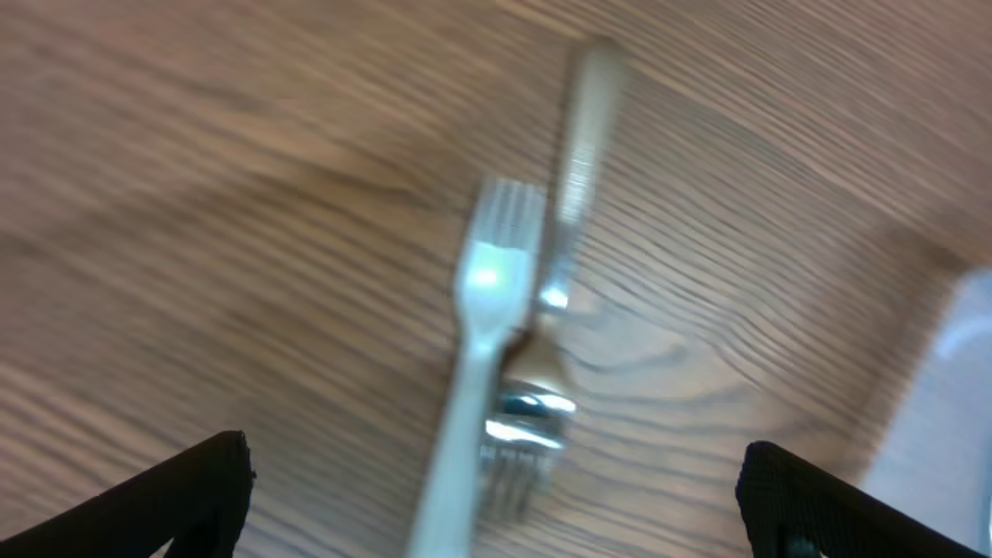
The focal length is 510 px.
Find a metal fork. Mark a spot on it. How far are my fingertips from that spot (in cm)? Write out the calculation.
Where the fingertips would meet: pixel (493, 458), depth ≈ 9.5 cm
Metal fork: pixel (524, 442), depth ≈ 18.9 cm
Ahead = object depth - fingertip depth = 18.9 - 9.5 = 9.4 cm
Right of the fingertips ≈ 1.1 cm
Down from the fingertips ≈ 2.7 cm
Distance = sqrt(ahead^2 + right^2 + down^2) = sqrt(9.4^2 + 1.1^2 + 2.7^2) = 9.8 cm
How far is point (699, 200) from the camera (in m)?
0.200
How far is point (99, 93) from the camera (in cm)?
18.1
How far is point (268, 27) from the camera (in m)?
0.188
